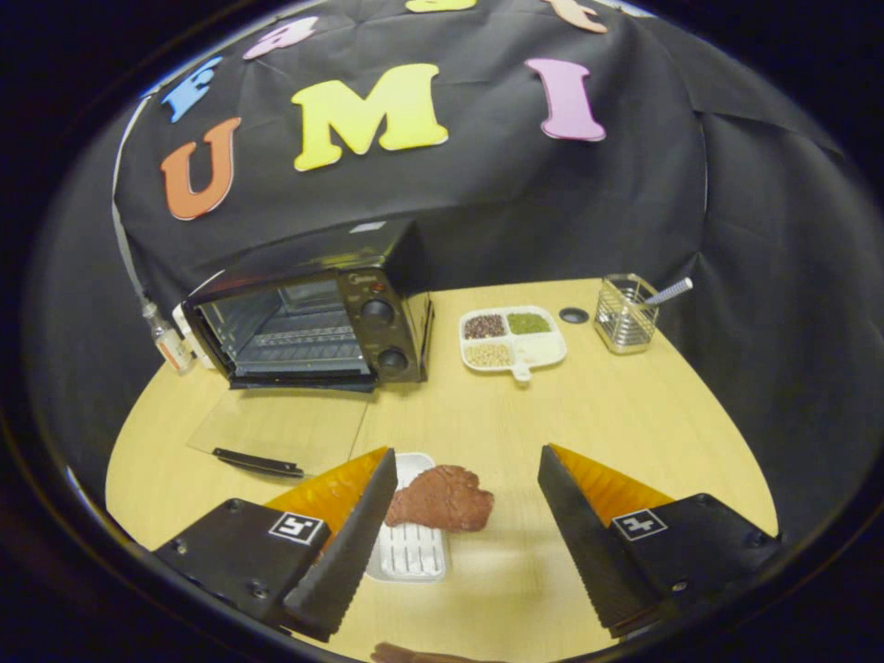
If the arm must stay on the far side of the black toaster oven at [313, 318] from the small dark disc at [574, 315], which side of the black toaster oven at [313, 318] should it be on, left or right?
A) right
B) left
B)
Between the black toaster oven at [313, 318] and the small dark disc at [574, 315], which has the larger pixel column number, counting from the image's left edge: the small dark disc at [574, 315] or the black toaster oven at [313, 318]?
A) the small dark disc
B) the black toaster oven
A)
